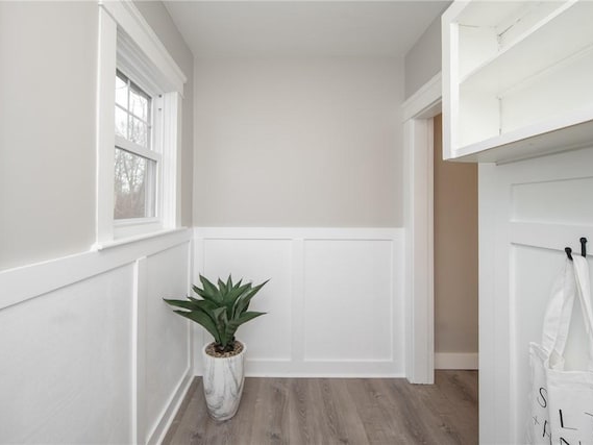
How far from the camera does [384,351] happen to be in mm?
2283

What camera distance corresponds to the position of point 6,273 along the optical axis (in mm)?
685

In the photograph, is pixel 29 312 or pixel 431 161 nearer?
pixel 29 312

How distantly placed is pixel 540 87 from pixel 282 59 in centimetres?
170

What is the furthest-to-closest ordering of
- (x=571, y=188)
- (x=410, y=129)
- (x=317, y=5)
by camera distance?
(x=410, y=129) → (x=317, y=5) → (x=571, y=188)

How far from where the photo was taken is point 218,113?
2.20 meters

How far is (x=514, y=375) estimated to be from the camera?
116cm

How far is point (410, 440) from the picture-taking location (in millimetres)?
1632

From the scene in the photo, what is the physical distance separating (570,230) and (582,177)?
16cm

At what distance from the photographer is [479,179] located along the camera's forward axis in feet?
4.37

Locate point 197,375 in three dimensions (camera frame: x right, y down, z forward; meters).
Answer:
(-0.74, 1.14, 2.19)

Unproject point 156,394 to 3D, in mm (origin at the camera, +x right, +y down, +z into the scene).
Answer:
(-737, 905, 1543)

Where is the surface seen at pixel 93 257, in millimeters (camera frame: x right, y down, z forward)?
(-712, 124, 1014)

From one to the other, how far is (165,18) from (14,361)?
5.83 feet

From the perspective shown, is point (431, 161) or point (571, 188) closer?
point (571, 188)

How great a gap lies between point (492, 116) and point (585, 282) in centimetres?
61

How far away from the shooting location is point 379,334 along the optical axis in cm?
228

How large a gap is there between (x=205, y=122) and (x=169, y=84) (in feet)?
1.59

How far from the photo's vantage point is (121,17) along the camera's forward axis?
46.2 inches

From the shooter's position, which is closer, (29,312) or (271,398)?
(29,312)

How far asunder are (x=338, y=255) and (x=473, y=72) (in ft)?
4.95

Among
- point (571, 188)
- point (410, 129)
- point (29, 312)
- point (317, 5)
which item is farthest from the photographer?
point (410, 129)

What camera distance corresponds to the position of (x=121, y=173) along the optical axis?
142 centimetres
